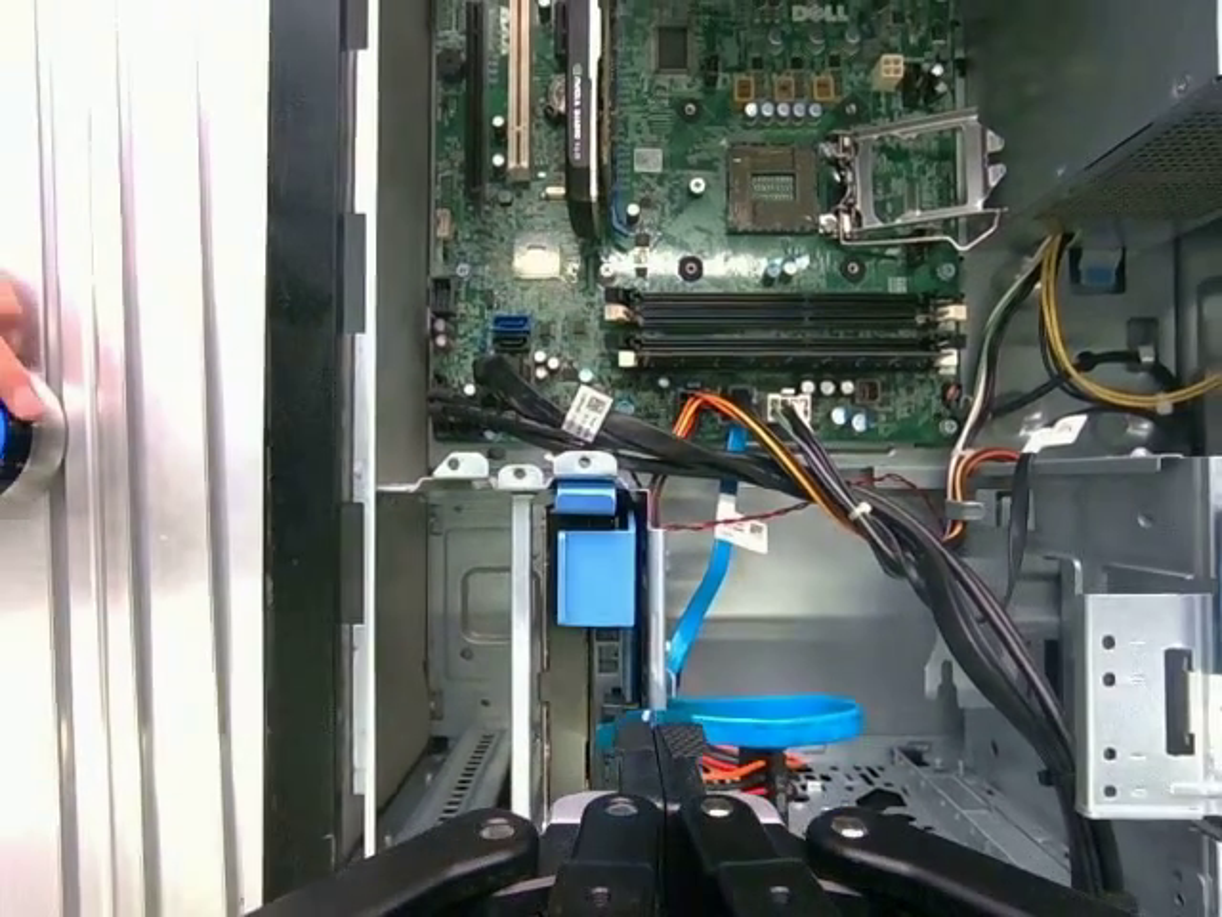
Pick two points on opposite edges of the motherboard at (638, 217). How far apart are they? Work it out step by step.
Real size ≈ 23.0 cm
Edge pixels: (436, 213), (942, 224)
Size in the image = √((942 − 436)² + (224 − 213)²) = 506 px
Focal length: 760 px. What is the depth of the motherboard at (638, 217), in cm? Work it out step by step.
Distance from the camera = focal length × real size ÷ size in the image = 760 × 23.0 ÷ 506 = 34.5 cm
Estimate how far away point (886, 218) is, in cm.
34.8
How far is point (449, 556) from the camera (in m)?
0.36
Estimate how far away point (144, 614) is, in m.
0.37
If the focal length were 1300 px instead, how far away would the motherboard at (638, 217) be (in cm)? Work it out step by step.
Distance from the camera = focal length × real size ÷ size in the image = 1300 × 23.0 ÷ 506 = 59.1 cm
